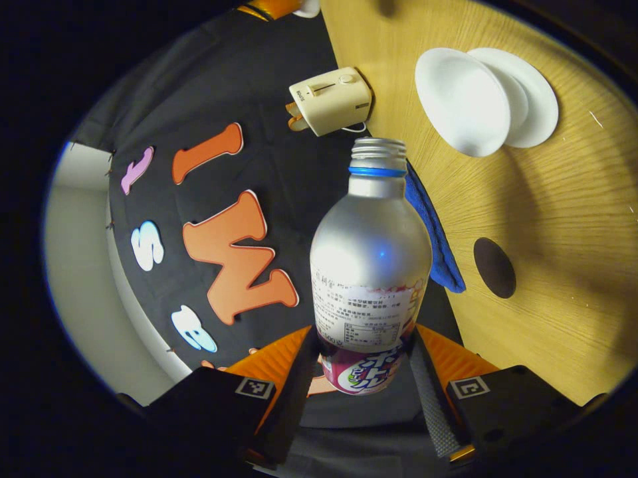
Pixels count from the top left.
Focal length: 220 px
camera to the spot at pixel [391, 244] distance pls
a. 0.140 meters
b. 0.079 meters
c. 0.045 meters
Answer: b
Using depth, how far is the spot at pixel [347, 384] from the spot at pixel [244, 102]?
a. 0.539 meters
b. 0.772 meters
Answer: b
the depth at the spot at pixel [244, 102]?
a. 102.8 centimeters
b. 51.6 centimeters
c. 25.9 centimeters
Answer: b
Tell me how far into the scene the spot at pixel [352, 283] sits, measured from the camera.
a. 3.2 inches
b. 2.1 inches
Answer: a
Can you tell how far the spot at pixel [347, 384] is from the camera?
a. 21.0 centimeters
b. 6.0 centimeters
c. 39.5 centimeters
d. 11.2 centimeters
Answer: d
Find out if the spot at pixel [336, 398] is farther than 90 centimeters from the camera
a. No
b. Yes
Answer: a
